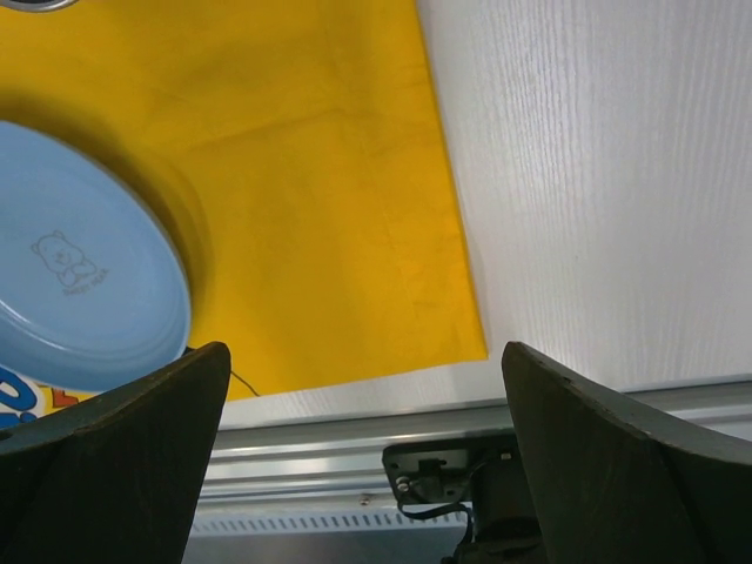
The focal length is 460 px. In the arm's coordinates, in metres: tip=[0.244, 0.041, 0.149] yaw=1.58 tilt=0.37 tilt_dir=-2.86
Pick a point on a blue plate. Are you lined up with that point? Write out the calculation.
Blue plate: pixel (95, 300)
Where the gripper would land: (392, 204)
Offset right in the picture ≈ -0.209 m
Offset up in the picture ≈ -0.080 m
Picture right, in the arm's axes = (cos(yaw), sin(yaw)) = (cos(1.58), sin(1.58)) = (-0.009, 1.000)
Picture up, in the arm's axes = (-sin(yaw), cos(yaw)) = (-1.000, -0.009)
Move = offset right × picture right + offset up × picture up = -0.209 × (-0.009, 1.000) + (-0.080) × (-1.000, -0.009) = (0.082, -0.208) m
Goal = tip + move = (0.244, 0.041) + (0.082, -0.208) = (0.326, -0.167) m
Distance to move = √(0.082² + (-0.208)²) = 0.224 m
Lined up (within 0.02 m)? 0.224 ≥ 0.02, so no
